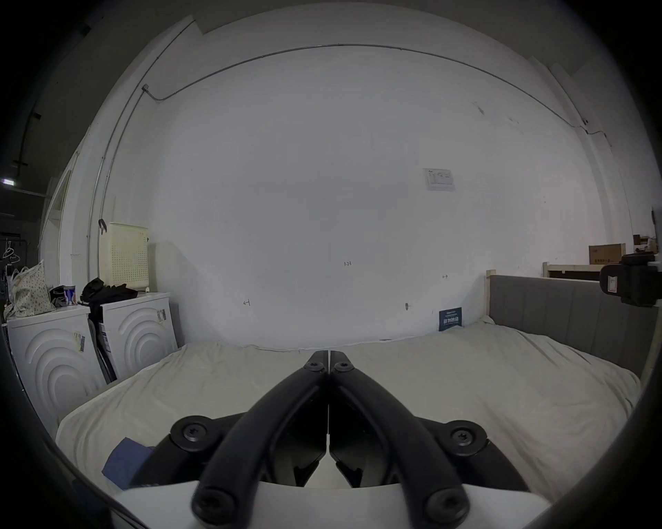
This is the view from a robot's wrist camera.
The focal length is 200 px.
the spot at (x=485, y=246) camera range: 109.5 centimetres
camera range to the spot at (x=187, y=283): 117.9 centimetres
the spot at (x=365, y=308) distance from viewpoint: 112.2 centimetres
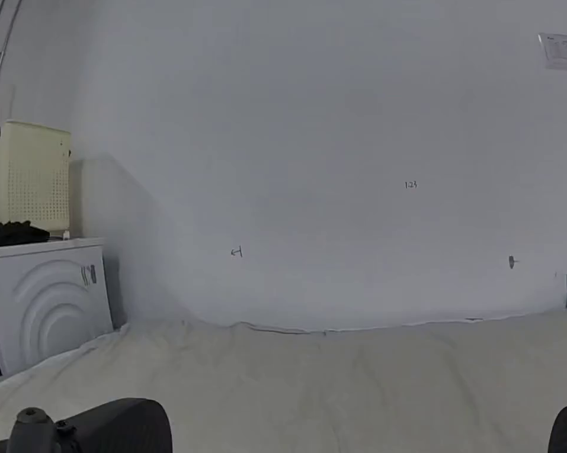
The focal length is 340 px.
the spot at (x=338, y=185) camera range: 114.3 centimetres
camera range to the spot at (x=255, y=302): 124.3 centimetres
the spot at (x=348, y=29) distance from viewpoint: 112.6 centimetres
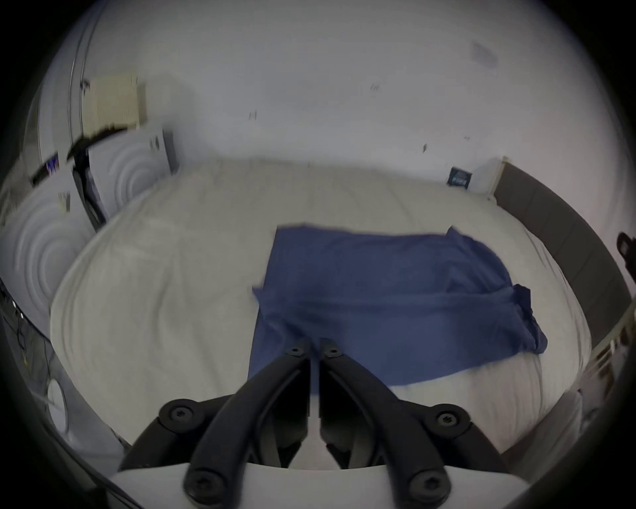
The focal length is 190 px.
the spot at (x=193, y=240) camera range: 37.0 centimetres
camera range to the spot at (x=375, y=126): 82.8 centimetres
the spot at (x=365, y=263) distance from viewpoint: 35.4 centimetres
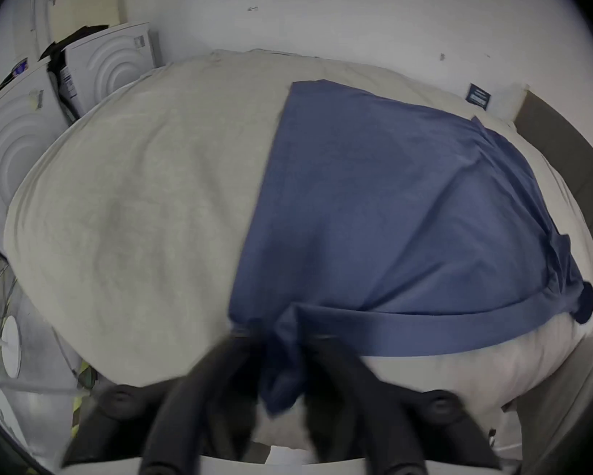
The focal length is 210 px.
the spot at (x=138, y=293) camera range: 12.3 centimetres
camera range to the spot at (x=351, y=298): 13.3 centimetres
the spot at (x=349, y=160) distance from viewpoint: 21.6 centimetres
